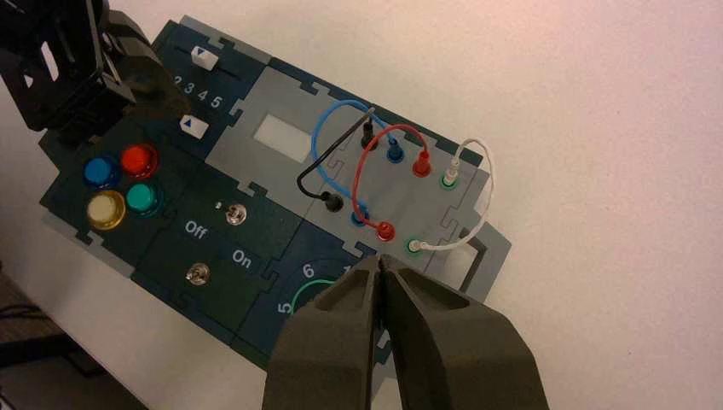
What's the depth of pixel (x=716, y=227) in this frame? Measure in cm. 33.0 cm
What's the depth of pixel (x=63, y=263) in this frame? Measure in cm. 38.3 cm
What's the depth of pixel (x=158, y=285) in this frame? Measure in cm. 28.0 cm
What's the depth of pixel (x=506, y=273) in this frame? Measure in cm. 33.9 cm
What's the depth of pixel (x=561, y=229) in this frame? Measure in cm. 34.2 cm
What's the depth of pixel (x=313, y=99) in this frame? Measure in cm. 30.1 cm
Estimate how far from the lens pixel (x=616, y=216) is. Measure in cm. 34.0 cm
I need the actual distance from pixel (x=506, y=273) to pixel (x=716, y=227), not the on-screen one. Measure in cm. 19.4 cm
